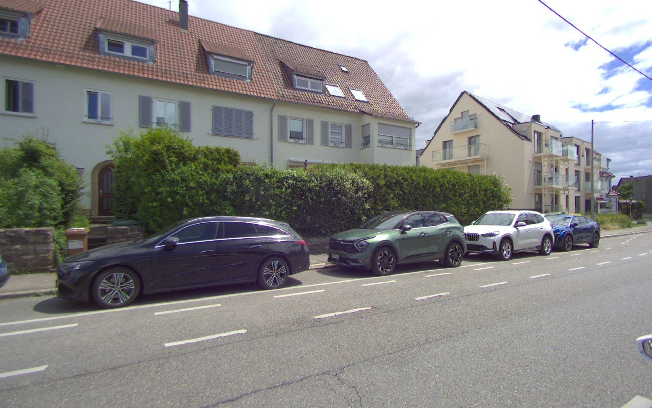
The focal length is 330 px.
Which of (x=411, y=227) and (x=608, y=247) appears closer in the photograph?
(x=411, y=227)

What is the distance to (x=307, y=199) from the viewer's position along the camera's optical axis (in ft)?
37.2

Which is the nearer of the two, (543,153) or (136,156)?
(136,156)

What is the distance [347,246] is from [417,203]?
6.89 m

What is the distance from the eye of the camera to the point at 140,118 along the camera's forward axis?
649 inches

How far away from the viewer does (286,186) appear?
11.1 meters

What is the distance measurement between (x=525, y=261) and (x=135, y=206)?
1212 centimetres

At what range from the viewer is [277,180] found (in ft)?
36.2

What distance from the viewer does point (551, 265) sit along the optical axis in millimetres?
9405

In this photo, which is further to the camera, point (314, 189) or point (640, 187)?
point (640, 187)

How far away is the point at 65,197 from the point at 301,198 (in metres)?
7.03

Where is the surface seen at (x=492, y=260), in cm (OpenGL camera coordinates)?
(524, -165, -1066)

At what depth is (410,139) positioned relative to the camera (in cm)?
2312

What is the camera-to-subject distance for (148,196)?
929cm

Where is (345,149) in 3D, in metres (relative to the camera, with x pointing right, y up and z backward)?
(1.15, 3.68, -22.36)

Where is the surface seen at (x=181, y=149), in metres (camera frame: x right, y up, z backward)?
(-4.26, 1.59, -9.66)

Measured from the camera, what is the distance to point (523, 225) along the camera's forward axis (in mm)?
11919

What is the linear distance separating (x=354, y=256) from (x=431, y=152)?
30667mm

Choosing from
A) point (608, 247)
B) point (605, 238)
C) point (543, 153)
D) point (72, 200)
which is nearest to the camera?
point (72, 200)

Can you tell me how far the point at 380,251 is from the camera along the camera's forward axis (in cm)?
894

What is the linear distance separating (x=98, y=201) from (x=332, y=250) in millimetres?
13276

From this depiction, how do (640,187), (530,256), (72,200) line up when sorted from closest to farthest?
(72,200)
(530,256)
(640,187)

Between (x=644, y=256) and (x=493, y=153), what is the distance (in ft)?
70.1
